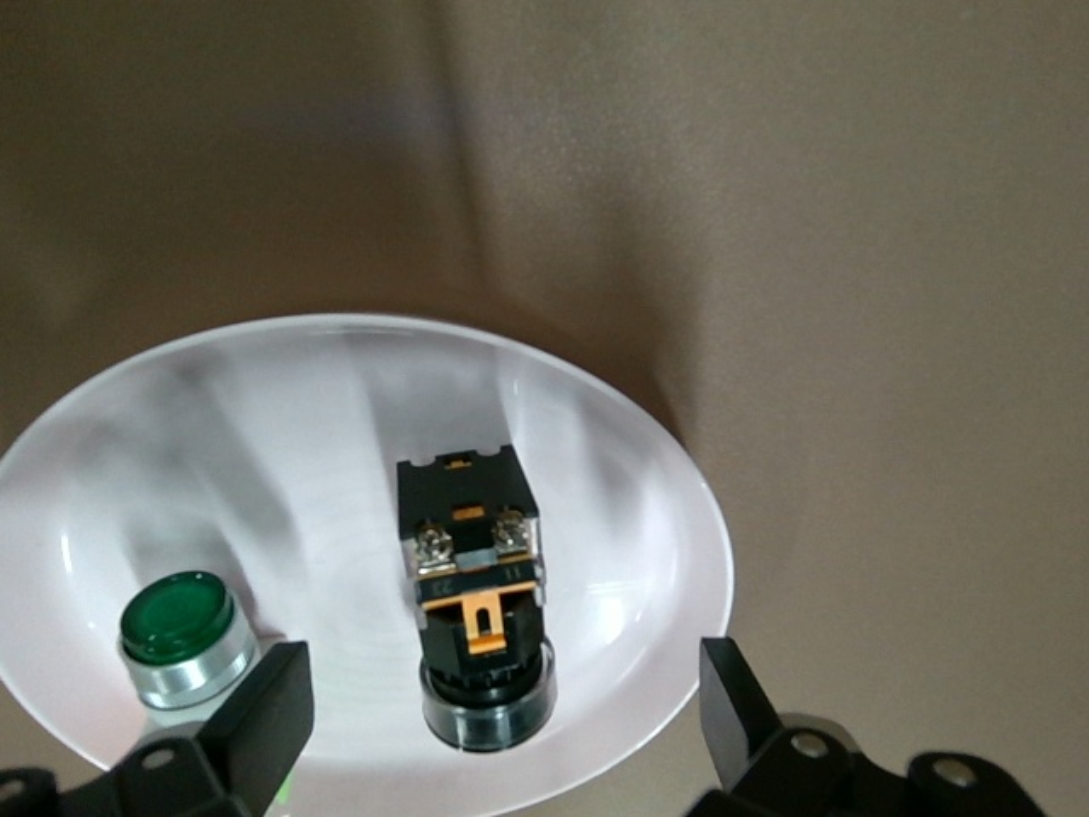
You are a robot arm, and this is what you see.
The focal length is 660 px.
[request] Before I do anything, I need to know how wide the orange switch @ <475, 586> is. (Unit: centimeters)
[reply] 2.7cm.
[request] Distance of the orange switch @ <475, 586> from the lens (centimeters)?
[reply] 13.6cm.
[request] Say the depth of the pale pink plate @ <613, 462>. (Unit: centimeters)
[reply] 15.9cm.
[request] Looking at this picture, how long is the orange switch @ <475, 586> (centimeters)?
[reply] 7.1cm.
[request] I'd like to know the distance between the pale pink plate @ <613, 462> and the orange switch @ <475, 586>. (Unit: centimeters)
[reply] 4.5cm.
